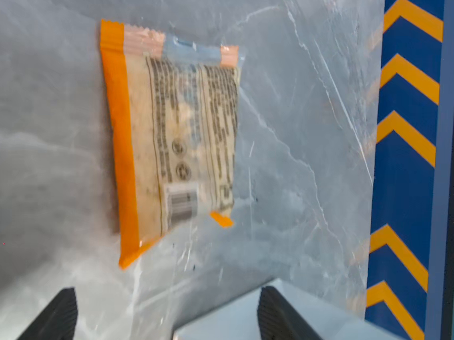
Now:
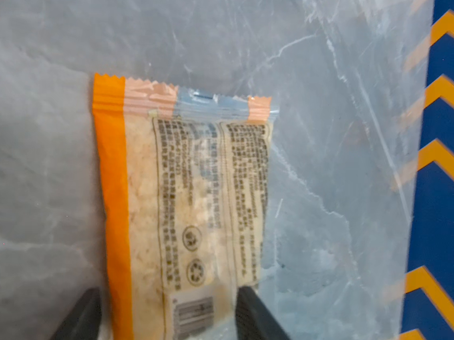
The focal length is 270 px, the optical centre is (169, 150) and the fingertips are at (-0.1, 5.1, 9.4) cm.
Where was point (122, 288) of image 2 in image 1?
[128, 181]
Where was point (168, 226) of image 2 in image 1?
[161, 136]
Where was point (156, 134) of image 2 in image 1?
[149, 68]
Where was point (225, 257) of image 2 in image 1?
[206, 162]
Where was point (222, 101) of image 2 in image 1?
[200, 48]
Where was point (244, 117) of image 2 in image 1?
[218, 61]
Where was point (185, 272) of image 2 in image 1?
[175, 170]
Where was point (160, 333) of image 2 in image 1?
[158, 216]
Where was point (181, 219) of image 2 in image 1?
[171, 132]
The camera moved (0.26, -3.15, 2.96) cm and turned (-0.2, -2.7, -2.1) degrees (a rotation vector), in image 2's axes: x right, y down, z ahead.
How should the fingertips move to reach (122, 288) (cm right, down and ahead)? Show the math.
In image 1: (128, 181)
Lens distortion: small
With the camera's turn undone = (128, 181) rotated by (0.2, 2.7, 2.1) degrees = (140, 179)
Shift in y = 179 - 288 = -109 px
Pixels from centre = 179 - 150 = 29 px
Depth = (focal length * move down - pixels from centre * move ahead) / shift = (270 * (-3.15) - 29 * 2.96) / (-109) = (-850.5 - 85.84) / (-109) = -936.34 / (-109) = 8.6 cm
Right of the camera ~ -1.5 cm
Down from the camera ~ 4.1 cm
From the fingertips = (right, down, depth) - fingertips = (-1.5, 4.1, 8.6) - (-0.1, 5.1, 9.4) = (-1.4, -1.0, -0.8) cm
Is that point where the fingertips would close? maybe
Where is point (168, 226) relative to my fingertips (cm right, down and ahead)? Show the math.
In image 1: (161, 136)
Lens distortion: small
With the camera's turn undone = (161, 136) rotated by (0.2, 2.7, 2.1) degrees = (174, 135)
Shift in y = 135 - 226 = -91 px
Pixels from centre = 135 - 150 = -15 px
Depth = (focal length * move down - pixels from centre * move ahead) / shift = (270 * (-3.15) - (-15) * 2.96) / (-91) = (-850.5 - (-44.4)) / (-91) = -806.1 / (-91) = 8.9 cm
Right of the camera = (x - centre x) * depth / focal length = (168 - 169) * 8.9 / 270 = 0.0 cm
Down from the camera = (y - centre y) * depth / focal length = (226 - 150) * 8.9 / 270 = 2.5 cm
From the fingertips = (right, down, depth) - fingertips = (0.0, 2.5, 8.9) - (-0.1, 5.1, 9.4) = (0.1, -2.6, -0.5) cm
Is that point where the fingertips would close? no
